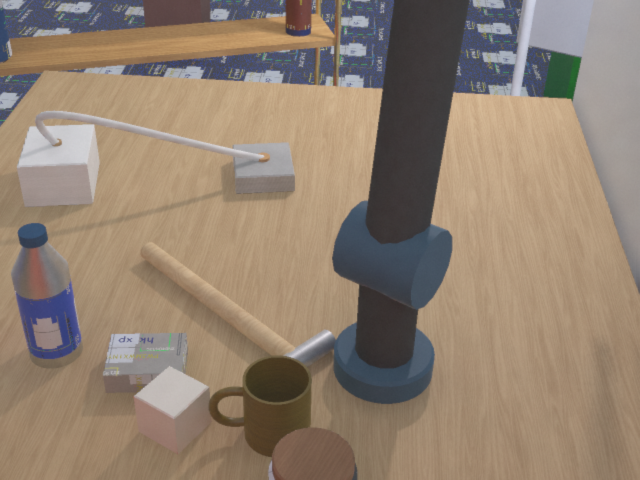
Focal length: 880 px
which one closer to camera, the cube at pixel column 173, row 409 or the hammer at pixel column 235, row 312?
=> cube
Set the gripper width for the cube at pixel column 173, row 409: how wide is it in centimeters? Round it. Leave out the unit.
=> 8
